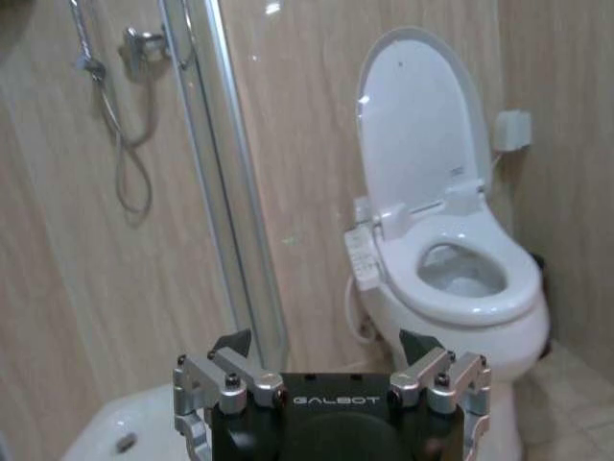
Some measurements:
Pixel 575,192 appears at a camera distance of 1031 mm.
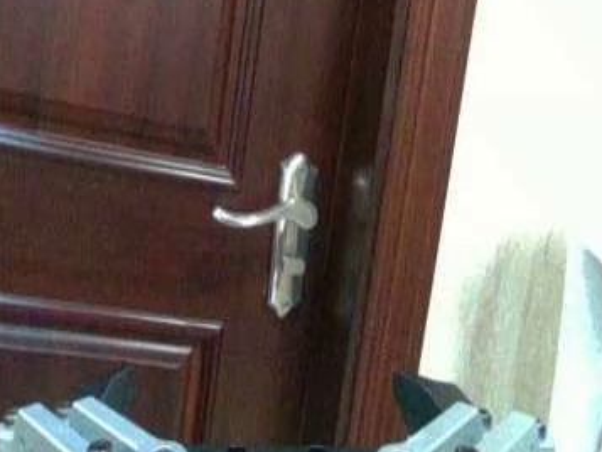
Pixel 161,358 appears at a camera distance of 693 mm.
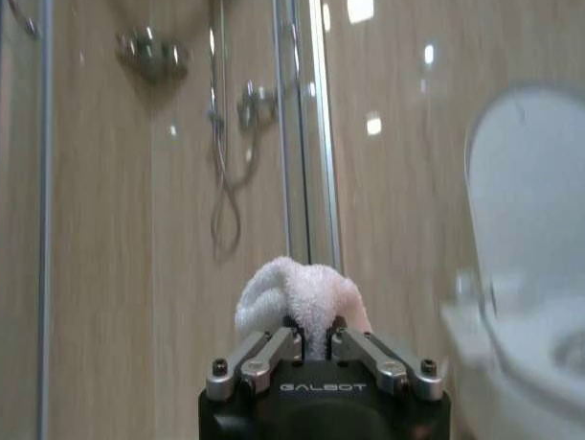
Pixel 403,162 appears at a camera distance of 1209 mm.
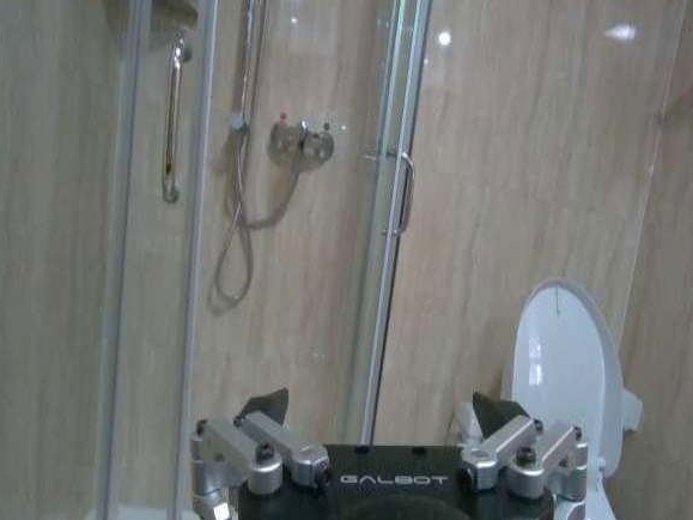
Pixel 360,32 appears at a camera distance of 1358 mm.
